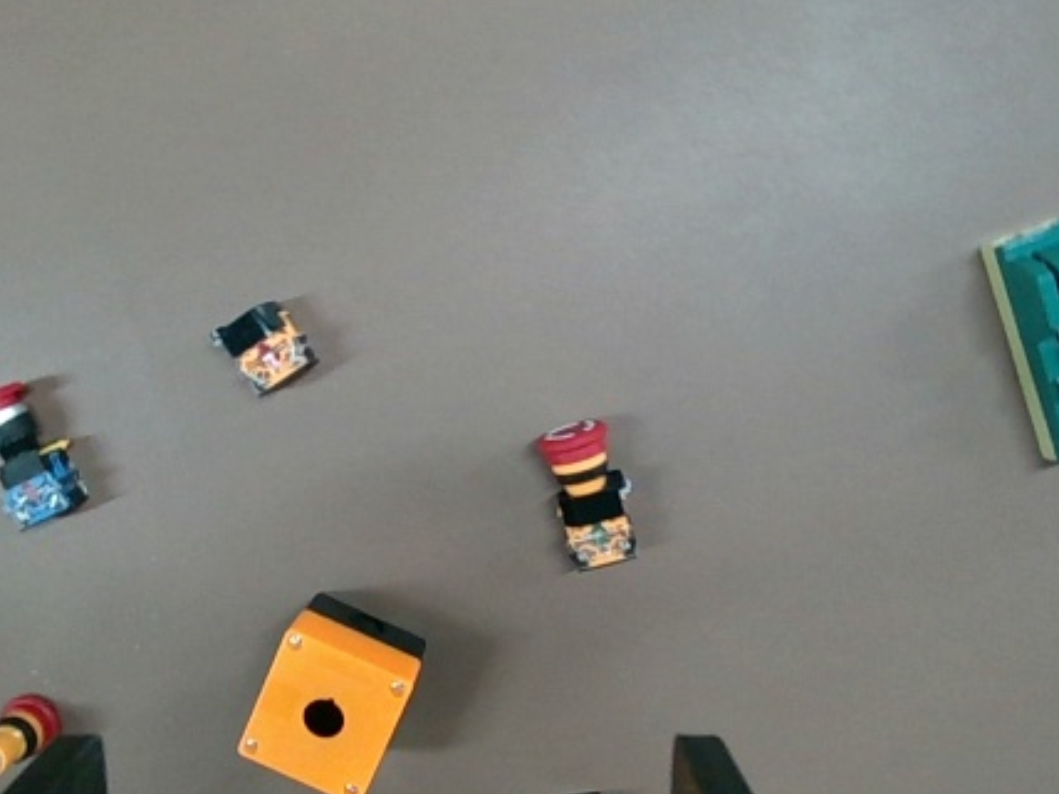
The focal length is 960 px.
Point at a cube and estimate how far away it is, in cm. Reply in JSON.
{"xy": [332, 696], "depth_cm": 49.7}
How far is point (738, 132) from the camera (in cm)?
49.8
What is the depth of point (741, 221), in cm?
50.4
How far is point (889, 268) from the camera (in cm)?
50.1
